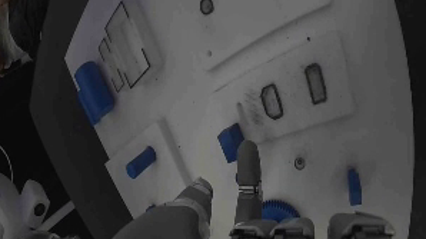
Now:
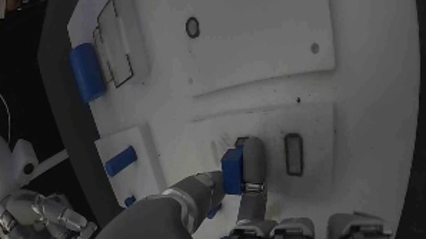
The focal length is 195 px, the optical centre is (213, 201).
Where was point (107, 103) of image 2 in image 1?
[116, 117]
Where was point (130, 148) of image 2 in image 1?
[148, 148]
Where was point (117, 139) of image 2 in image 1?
[133, 146]
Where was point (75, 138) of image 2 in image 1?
[78, 180]
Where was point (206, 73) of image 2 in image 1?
[225, 40]
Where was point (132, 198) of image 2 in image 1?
[152, 205]
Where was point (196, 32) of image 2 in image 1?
[210, 9]
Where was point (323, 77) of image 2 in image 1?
[323, 14]
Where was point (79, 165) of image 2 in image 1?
[86, 206]
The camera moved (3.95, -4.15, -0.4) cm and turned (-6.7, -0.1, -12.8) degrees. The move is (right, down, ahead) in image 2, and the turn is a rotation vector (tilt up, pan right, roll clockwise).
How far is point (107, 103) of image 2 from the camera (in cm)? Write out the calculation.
In image 1: (116, 117)
Lens distortion: too large to triangulate
Depth by eye ≈ 23.8 cm
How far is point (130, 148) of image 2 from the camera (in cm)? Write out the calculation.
In image 1: (148, 148)
Lens distortion: too large to triangulate
Depth by eye ≈ 22.1 cm
